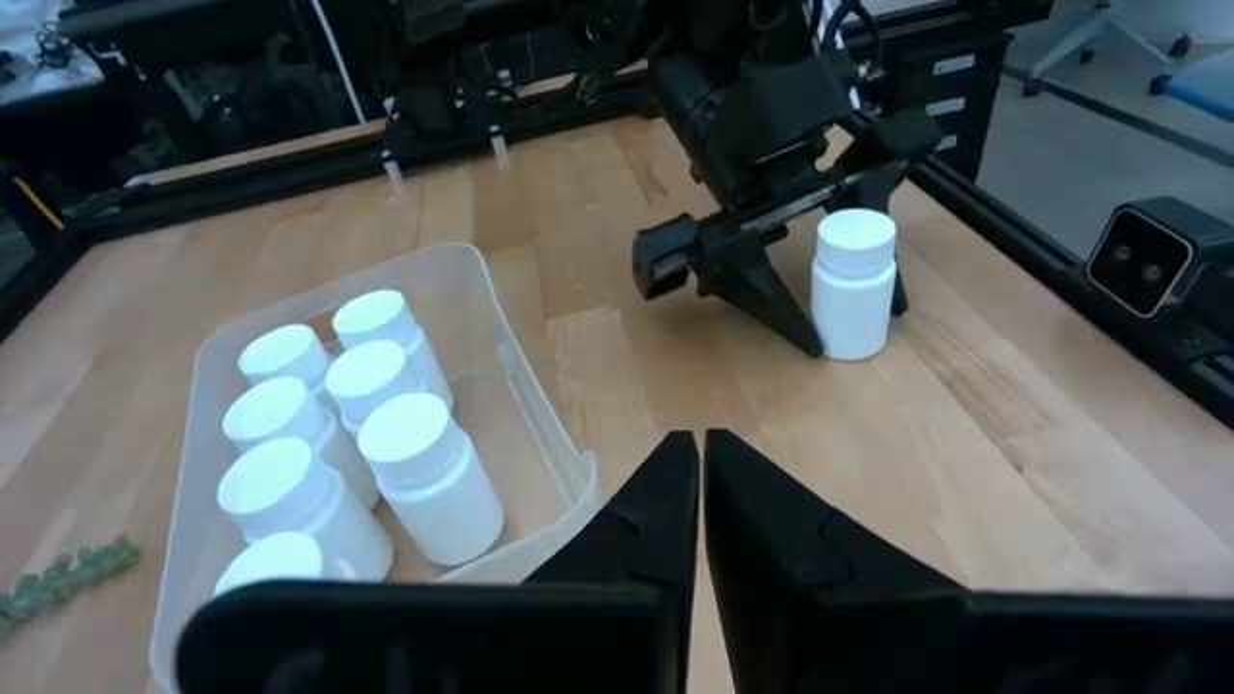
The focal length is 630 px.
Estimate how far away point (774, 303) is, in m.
0.328
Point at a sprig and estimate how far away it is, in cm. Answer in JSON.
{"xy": [45, 590], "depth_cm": 28.9}
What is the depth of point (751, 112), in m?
0.306
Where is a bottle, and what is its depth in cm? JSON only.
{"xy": [434, 484], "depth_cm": 24.0}
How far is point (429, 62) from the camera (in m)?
0.579
